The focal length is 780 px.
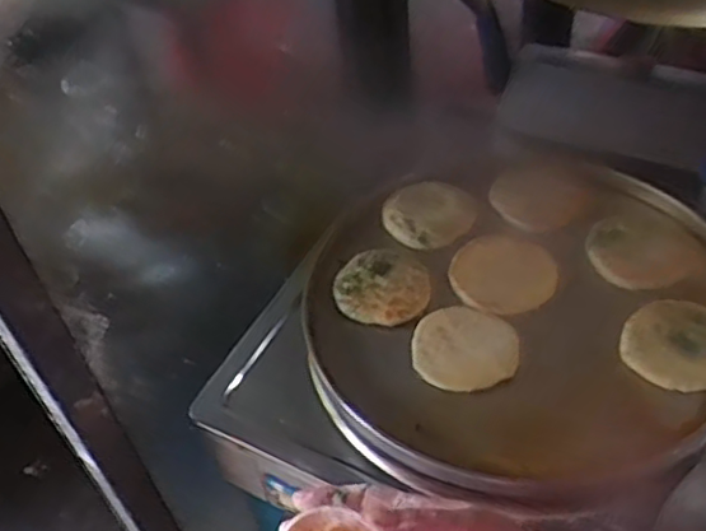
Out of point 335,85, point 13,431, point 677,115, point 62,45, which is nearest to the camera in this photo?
point 62,45

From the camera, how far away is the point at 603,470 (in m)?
0.81

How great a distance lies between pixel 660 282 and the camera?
99.3cm

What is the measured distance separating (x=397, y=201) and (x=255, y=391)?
336mm

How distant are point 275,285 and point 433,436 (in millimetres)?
380

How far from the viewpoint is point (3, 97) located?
25.86 inches

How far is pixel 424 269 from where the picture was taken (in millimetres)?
1041

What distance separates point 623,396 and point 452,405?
0.19 m

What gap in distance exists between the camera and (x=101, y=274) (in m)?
0.98

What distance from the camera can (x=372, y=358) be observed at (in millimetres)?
947

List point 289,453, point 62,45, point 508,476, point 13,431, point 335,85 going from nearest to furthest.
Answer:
point 62,45, point 508,476, point 289,453, point 335,85, point 13,431

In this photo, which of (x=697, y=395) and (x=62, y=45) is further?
(x=697, y=395)

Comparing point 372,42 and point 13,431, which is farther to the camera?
point 13,431

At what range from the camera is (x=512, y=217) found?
109.1 centimetres

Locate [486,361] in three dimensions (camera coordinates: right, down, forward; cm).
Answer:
(15.8, 11.3, 93.0)

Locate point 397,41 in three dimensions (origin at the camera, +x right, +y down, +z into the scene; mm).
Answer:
(72, -363, 1292)

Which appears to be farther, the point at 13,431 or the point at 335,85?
the point at 13,431

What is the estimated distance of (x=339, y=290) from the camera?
3.310 feet

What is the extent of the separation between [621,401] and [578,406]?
0.157 ft

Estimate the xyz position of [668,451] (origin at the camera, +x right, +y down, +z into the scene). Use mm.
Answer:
(328, 194, 824)

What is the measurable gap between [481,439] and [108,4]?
1.920 ft

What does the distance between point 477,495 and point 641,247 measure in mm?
424

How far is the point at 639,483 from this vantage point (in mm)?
807
